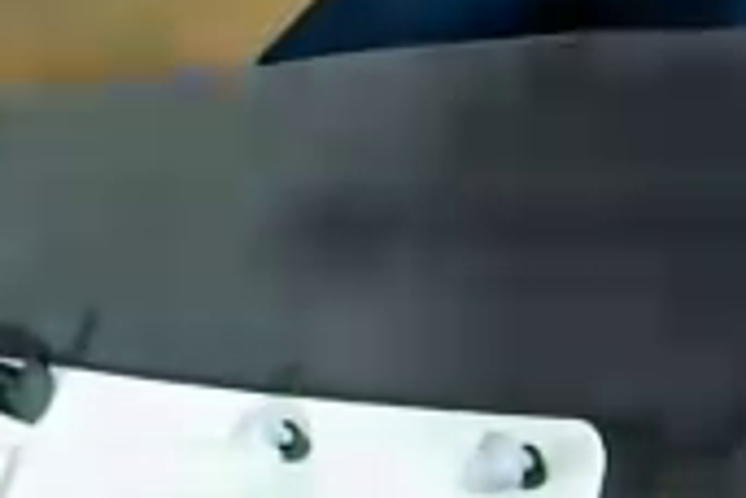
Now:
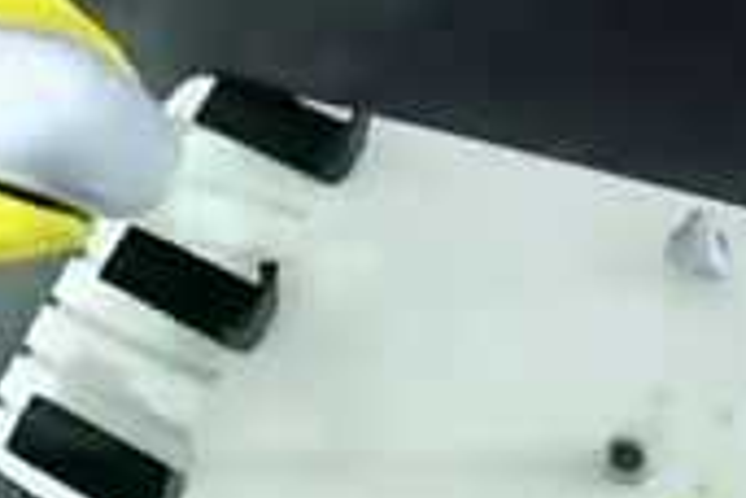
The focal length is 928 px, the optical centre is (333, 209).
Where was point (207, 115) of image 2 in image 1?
out of view
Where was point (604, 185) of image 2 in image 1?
[233, 414]
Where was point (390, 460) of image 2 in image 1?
out of view
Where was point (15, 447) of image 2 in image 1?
out of view
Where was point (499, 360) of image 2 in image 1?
out of view
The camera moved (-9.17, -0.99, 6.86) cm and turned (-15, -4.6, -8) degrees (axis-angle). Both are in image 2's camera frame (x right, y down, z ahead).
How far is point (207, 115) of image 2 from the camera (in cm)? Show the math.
In image 1: out of view, so can't triangulate
Depth: about 29.9 cm
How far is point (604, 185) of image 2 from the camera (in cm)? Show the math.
In image 1: (233, 414)
Lens distortion: too large to triangulate
Depth: about 26.2 cm
